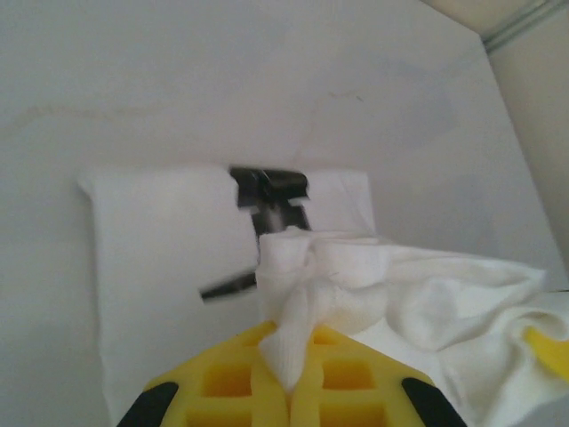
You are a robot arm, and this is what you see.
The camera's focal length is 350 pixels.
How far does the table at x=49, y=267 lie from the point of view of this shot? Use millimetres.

181 millimetres

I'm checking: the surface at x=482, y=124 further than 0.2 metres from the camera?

yep

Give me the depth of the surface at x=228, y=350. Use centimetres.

7.6 centimetres

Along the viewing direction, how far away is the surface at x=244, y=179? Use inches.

10.4 inches

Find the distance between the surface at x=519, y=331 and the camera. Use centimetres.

17.4 centimetres

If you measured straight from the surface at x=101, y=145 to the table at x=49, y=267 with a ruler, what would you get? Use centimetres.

7.9 centimetres

